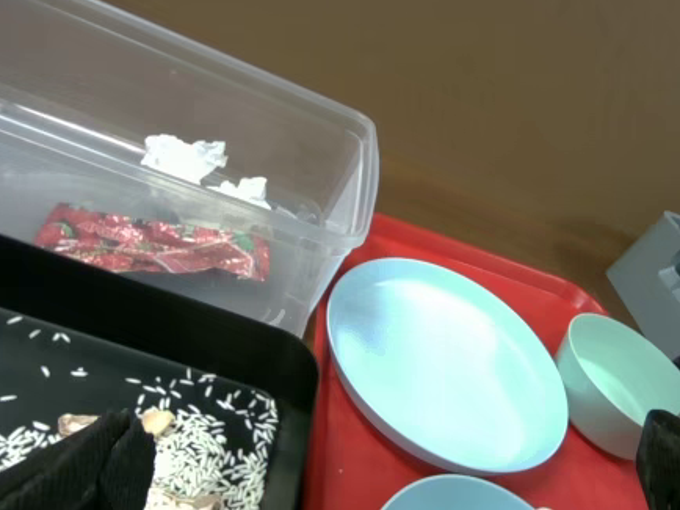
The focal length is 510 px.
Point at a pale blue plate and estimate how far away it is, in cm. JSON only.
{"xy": [448, 374], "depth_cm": 36.2}
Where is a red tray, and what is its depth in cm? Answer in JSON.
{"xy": [585, 484], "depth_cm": 33.7}
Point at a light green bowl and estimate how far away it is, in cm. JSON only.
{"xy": [622, 380], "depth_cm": 43.2}
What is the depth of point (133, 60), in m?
0.366
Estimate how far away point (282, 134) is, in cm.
39.8
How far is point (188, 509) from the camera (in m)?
0.220
